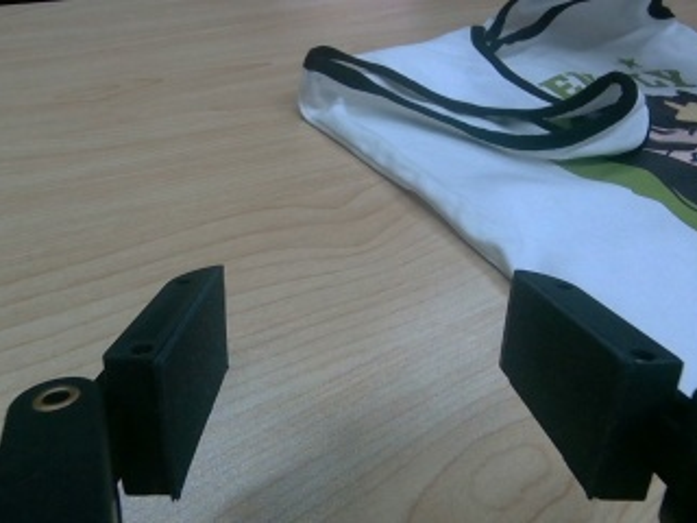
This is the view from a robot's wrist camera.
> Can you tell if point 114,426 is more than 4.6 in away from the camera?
No
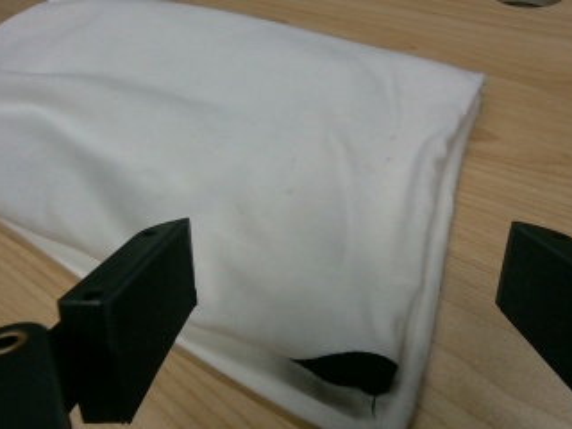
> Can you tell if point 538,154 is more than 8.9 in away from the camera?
No
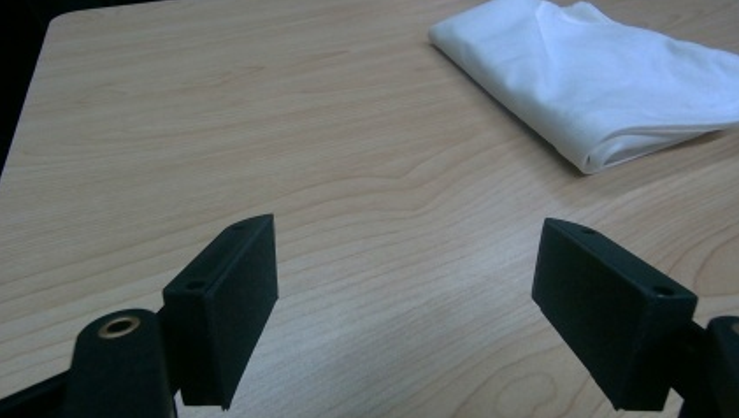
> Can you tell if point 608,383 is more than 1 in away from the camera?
Yes
